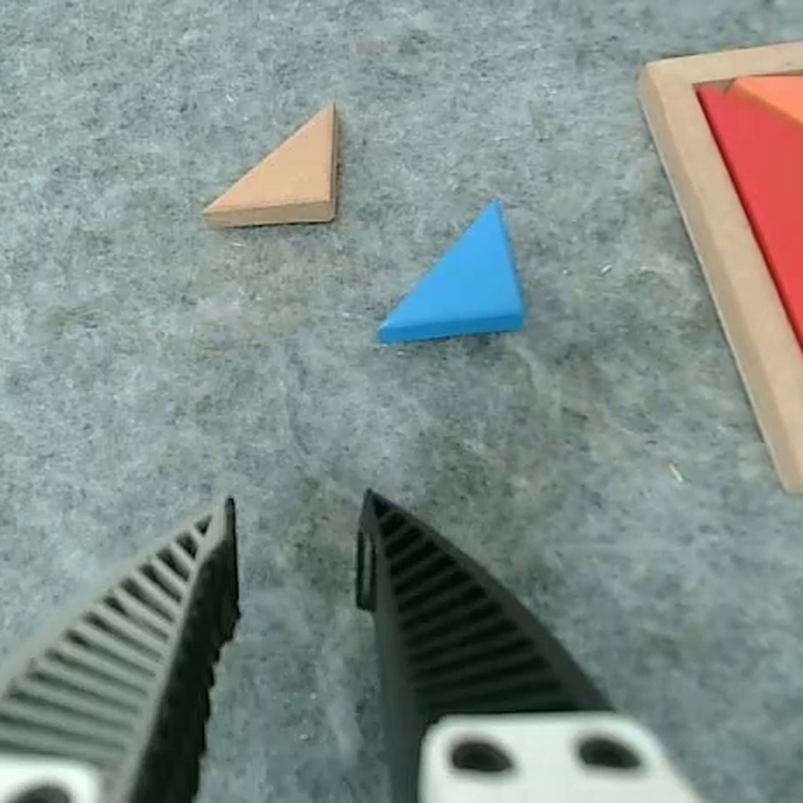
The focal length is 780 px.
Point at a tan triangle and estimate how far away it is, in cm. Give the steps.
Location: (289, 187)
Opposite edges: (265, 157), (318, 221)
Size in the image = sqrt((318 - 265)^2 + (221 - 157)^2) = 83 px
Real size ≈ 2.3 cm
Distance = focal length * real size / size in the image = 780 * 2.3 / 83 = 21.6 cm
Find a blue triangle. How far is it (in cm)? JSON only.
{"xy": [469, 293], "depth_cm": 18.6}
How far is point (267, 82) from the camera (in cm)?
23.6
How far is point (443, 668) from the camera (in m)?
0.092
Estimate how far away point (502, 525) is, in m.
0.170
